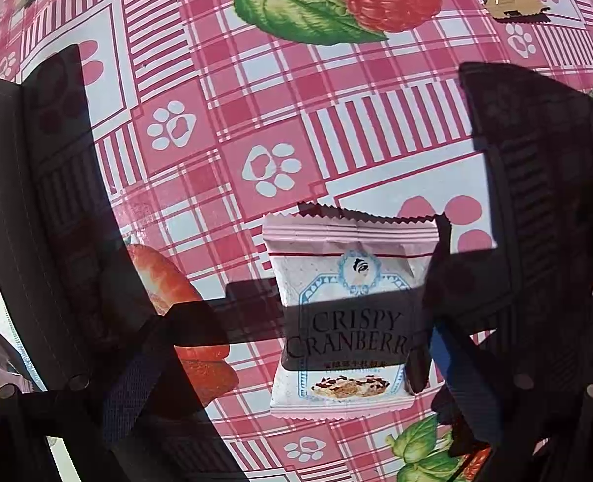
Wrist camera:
Depth estimate for the spot at pixel (184,125), please.
(A) 17.3 centimeters (B) 34.4 centimeters
-> A
How far does the spot at pixel (328,192) lie from the point of view of this shot?
(A) 31.6 centimeters (B) 55.4 centimeters (C) 18.1 centimeters
-> C
From the spot at pixel (256,360), how far is the spot at pixel (184,125)?
(A) 9.0 centimeters (B) 16.5 centimeters
-> B
In this picture, how far from the camera is the spot at pixel (504,138)?
(A) 5.5 centimeters (B) 17.2 centimeters (C) 3.1 centimeters (D) 9.7 centimeters
-> B
Estimate how far the spot at pixel (225,421) lies from the spot at pixel (504,138) in the physical scene.
(A) 48.0 centimeters (B) 30.4 centimeters (C) 19.2 centimeters (D) 75.9 centimeters
-> B
